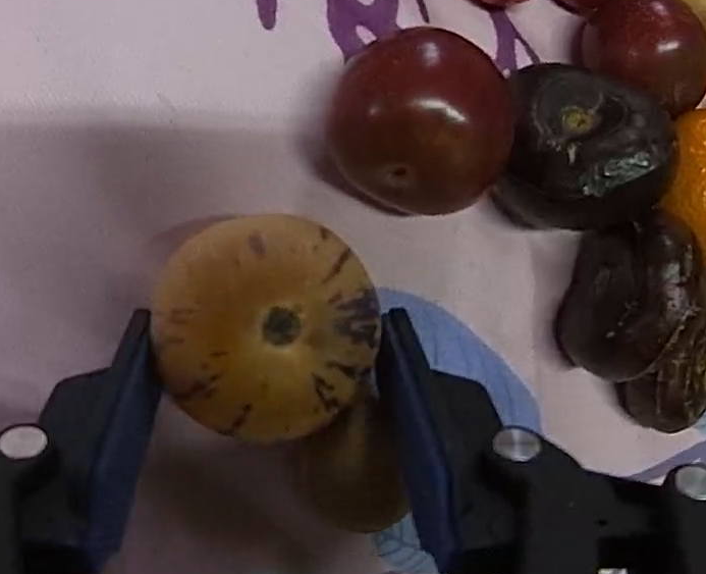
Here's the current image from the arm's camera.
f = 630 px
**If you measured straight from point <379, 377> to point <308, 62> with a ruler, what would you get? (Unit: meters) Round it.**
0.08 metres

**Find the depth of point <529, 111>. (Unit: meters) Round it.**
0.14 metres

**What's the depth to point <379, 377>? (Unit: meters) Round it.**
0.12 metres

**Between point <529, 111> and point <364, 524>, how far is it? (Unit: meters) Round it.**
0.10 metres

